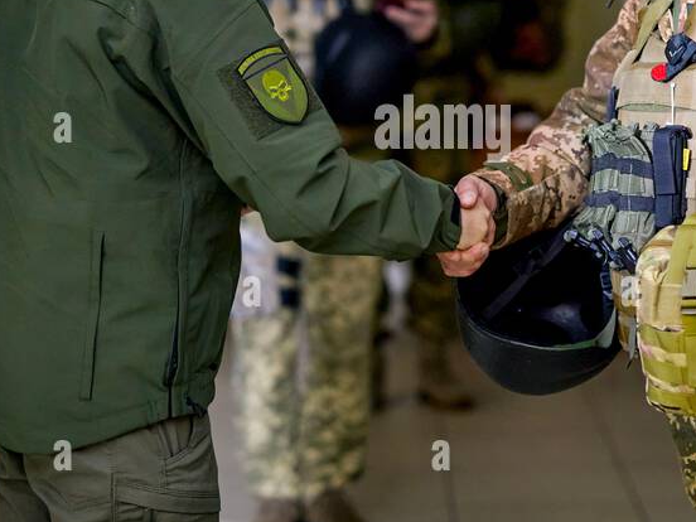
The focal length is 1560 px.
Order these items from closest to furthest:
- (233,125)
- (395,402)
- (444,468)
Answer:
1. (233,125)
2. (444,468)
3. (395,402)

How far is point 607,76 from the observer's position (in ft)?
8.16

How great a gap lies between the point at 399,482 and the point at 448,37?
1.42 meters

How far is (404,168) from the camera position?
2.14 meters

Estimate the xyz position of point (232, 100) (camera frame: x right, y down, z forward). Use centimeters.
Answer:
(-15, -20, 199)

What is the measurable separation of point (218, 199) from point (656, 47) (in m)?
0.67

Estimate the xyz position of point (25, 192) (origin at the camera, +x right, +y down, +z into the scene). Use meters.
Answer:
(-0.43, -0.09, 2.11)

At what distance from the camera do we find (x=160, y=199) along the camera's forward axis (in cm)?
208

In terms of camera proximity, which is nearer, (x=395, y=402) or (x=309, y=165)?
(x=309, y=165)

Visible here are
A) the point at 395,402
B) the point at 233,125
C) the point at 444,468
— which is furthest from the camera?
the point at 395,402

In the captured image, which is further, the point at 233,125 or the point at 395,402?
the point at 395,402

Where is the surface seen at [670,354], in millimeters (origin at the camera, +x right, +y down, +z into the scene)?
(418, 122, 2014)

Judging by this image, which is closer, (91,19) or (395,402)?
(91,19)

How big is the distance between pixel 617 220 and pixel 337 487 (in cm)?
187

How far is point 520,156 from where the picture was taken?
2421 mm

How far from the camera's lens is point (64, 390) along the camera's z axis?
6.90ft

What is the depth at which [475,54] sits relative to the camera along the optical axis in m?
5.09

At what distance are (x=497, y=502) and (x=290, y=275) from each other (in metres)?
0.86

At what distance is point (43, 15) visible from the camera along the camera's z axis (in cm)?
206

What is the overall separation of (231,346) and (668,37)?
12.9 ft

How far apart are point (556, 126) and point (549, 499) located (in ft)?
6.13

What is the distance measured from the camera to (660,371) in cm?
204

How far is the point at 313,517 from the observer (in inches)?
155
